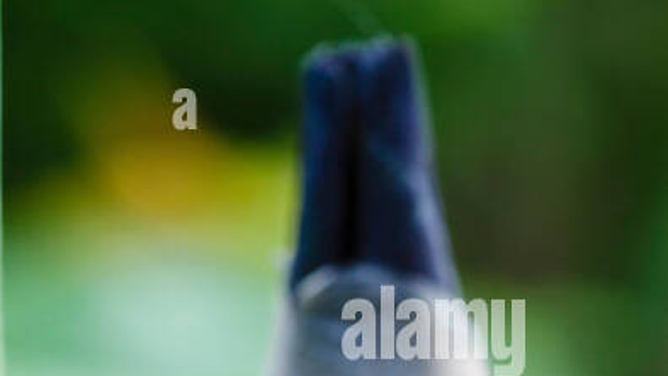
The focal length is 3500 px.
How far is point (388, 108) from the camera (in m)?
0.21
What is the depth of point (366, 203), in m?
0.21
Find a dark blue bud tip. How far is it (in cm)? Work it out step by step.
Pixel: (369, 167)
Opposite edges: (352, 43), (384, 271)
Size in pixels = √((384 − 352)² + (271 − 43)²) = 230 px
True size ≈ 1.4 cm
Distance = focal length × true size ÷ size in pixels = 3500 × 1.4 ÷ 230 = 21.3 cm
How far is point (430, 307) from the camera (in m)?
0.21
